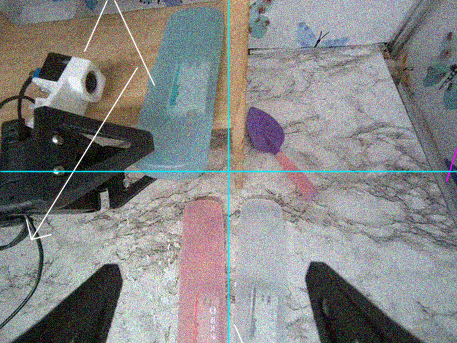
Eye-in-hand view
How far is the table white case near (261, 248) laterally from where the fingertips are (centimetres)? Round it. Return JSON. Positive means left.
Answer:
{"left_cm": -9}
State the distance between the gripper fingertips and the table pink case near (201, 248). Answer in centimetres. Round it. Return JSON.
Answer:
{"value_cm": 26}
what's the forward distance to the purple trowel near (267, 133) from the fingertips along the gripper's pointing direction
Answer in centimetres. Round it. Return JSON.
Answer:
{"value_cm": 35}
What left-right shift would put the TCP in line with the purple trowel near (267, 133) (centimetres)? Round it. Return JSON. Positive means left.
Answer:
{"left_cm": -13}
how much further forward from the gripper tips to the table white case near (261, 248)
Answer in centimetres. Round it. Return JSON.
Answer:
{"value_cm": 18}
